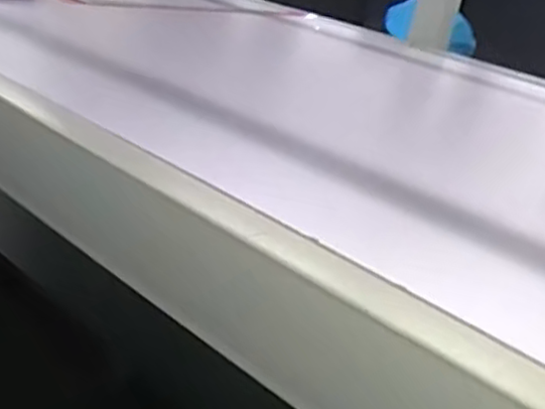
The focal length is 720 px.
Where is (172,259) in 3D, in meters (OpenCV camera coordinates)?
(-0.041, 0.023, 0.293)

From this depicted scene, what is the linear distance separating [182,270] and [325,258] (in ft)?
0.21

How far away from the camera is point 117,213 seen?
0.31 metres

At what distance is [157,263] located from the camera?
299 mm

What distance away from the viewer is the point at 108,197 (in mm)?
311

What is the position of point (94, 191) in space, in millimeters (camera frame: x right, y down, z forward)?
(-79, -6, 317)

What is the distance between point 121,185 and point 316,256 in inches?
3.77

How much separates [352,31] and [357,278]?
0.83m

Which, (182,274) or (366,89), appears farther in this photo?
(366,89)

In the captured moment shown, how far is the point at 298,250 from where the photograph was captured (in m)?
0.26

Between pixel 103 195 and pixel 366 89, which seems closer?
pixel 103 195

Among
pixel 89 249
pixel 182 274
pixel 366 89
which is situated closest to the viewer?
pixel 182 274

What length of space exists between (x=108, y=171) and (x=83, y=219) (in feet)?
0.12

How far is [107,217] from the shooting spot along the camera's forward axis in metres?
0.32

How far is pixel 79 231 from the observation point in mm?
337

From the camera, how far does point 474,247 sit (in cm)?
30.2

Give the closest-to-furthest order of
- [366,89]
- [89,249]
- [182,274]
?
1. [182,274]
2. [89,249]
3. [366,89]

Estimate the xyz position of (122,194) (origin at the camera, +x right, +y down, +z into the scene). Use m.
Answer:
(-0.064, -0.004, 0.304)

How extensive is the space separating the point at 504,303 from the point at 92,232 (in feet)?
0.60

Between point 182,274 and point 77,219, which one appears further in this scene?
point 77,219

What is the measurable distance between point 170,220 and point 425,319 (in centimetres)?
11.1

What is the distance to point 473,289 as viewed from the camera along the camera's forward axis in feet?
0.94

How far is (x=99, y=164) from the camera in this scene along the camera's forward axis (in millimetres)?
311
